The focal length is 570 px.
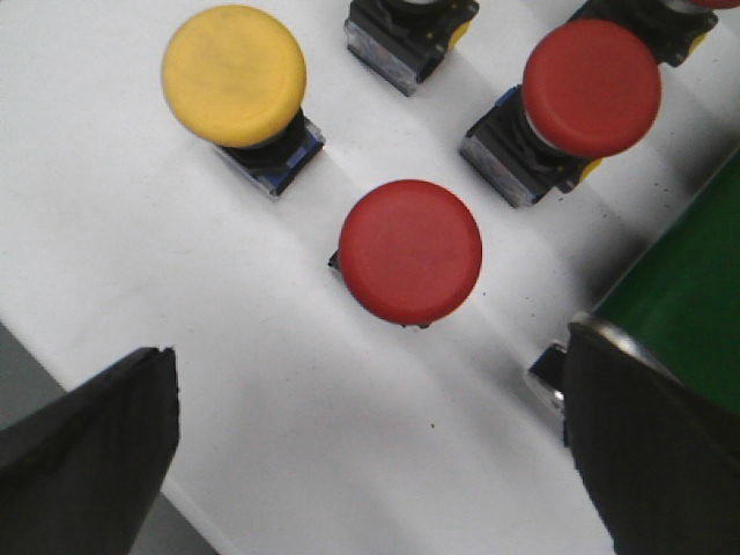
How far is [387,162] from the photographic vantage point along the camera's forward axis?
0.227m

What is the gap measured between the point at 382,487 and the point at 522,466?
2.12 inches

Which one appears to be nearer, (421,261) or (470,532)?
(421,261)

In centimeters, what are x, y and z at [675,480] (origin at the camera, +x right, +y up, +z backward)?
(4.4, -3.3, -8.2)

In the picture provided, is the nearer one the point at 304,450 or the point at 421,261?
the point at 421,261

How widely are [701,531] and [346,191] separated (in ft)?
0.557

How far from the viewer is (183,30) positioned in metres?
0.152

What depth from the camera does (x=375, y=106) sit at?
0.230m

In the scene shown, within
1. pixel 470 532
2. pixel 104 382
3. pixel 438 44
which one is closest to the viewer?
pixel 104 382

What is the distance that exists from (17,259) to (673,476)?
22.2 centimetres

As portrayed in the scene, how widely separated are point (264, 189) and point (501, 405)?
122mm

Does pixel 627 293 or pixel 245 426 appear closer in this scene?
pixel 627 293

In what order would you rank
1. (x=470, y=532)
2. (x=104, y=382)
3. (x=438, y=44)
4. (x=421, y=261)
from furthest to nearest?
(x=470, y=532) > (x=438, y=44) > (x=421, y=261) > (x=104, y=382)

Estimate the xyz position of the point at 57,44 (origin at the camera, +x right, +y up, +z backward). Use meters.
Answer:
(-0.123, 0.081, -0.224)

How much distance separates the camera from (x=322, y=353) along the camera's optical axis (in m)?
0.217

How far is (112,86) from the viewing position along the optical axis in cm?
22.4

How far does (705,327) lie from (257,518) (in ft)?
0.533

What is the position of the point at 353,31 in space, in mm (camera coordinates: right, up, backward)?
(-7, 82, -213)

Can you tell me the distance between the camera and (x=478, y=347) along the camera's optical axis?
0.222 metres

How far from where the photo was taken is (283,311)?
0.716 ft

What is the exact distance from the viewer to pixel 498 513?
215 millimetres

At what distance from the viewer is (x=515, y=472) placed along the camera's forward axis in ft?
0.713

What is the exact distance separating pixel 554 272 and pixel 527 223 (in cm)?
2.2
